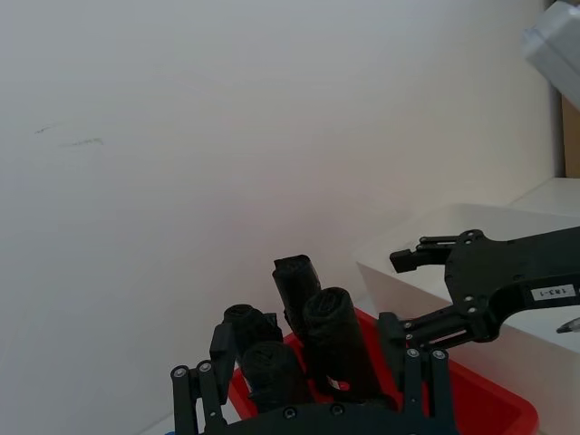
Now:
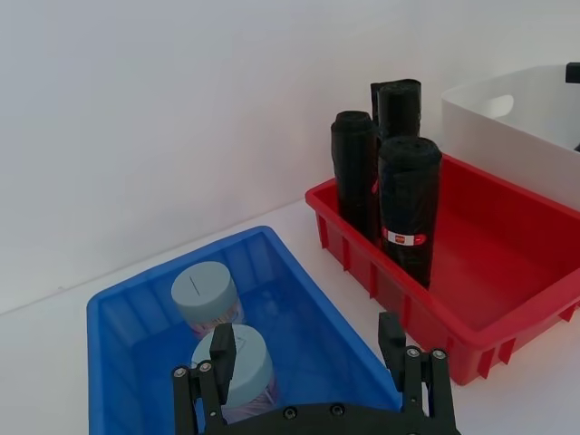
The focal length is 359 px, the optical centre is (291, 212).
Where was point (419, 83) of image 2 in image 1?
[308, 259]
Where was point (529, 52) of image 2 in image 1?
[441, 185]
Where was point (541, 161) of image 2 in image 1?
hidden
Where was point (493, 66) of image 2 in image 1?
[409, 205]
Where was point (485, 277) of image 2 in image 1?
out of view
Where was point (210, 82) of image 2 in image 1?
[123, 286]
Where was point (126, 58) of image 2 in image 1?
[36, 286]
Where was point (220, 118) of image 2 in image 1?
[138, 316]
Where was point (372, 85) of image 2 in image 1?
[275, 262]
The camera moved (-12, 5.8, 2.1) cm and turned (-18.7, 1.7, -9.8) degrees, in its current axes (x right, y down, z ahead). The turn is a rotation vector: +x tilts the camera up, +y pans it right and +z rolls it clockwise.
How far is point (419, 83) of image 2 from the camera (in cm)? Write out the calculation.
Same point in image 1: (308, 259)
Lens distortion: small
Corrected for the turn = (308, 259) rotated by (18.7, -1.7, 9.8) degrees = (299, 143)
Parallax in x = 299 - 419 = -120 px
Pixels from centre = 299 - 291 = 8 px
Depth = (focal length * move right - pixels from centre * move ahead) / parallax = (359 * (-12) - 8 * 2.1) / (-120) = (-4308 - 16.8) / (-120) = -4324.8 / (-120) = 36.0 cm
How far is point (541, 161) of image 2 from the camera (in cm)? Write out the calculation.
Same point in image 1: hidden, so can't triangulate
Depth by eye: about 34.5 cm
